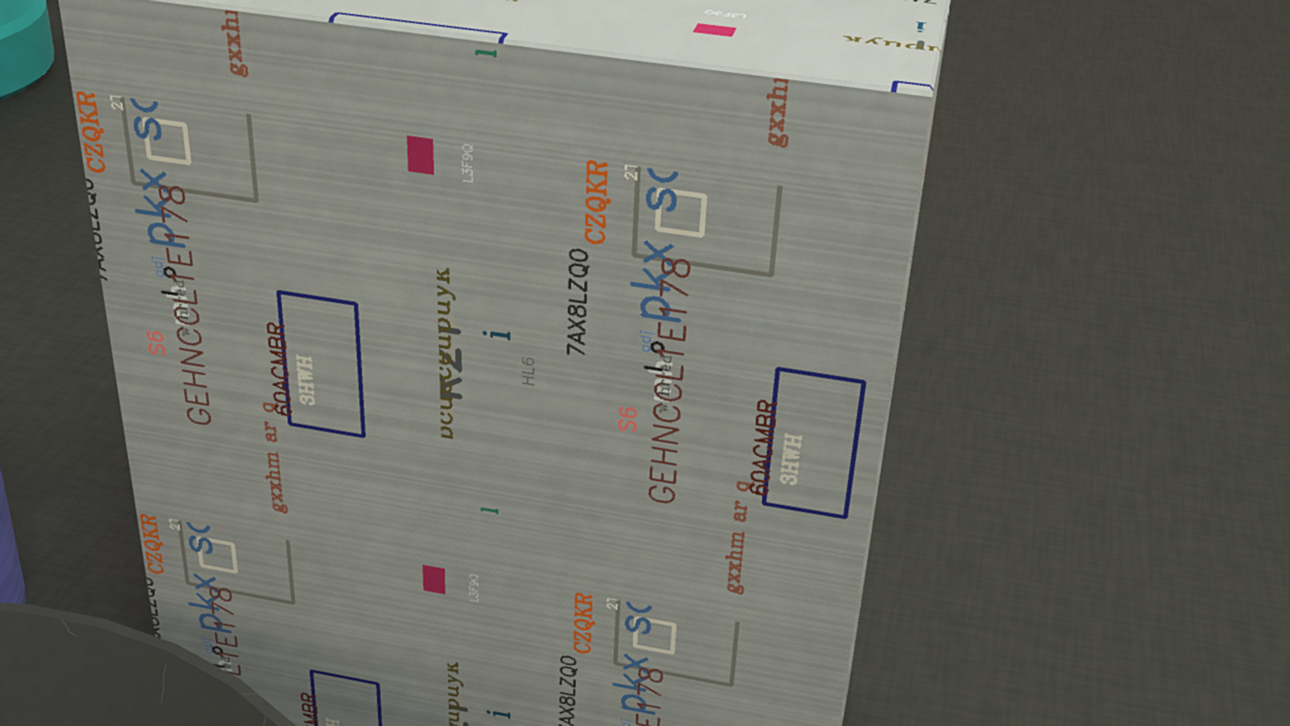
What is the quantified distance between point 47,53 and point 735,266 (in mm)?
585

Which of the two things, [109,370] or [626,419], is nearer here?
[626,419]

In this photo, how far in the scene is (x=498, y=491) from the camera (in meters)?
0.359

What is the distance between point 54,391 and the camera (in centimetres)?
55.7

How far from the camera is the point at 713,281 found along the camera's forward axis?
0.320m

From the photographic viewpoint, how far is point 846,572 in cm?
34.9

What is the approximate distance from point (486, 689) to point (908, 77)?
18.6cm

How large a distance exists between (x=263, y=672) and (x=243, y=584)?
0.028 metres

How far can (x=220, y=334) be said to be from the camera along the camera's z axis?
13.95 inches

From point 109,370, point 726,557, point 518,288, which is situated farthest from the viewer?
point 109,370

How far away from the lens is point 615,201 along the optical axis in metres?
0.316

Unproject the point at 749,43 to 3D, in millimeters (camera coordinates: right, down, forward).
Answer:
(20, -61, 308)

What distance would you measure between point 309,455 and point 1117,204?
0.472m

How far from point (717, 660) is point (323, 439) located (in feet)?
0.340

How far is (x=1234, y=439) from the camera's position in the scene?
1.849 feet

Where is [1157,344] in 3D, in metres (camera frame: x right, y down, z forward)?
(0.198, -0.007, 0.619)

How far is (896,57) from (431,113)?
0.298 feet

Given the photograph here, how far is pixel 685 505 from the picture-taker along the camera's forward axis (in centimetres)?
35.0

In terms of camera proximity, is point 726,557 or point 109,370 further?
point 109,370

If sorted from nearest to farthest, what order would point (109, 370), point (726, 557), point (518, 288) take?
point (518, 288) → point (726, 557) → point (109, 370)

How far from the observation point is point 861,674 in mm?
452

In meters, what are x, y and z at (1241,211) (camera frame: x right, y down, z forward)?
(0.270, -0.069, 0.724)
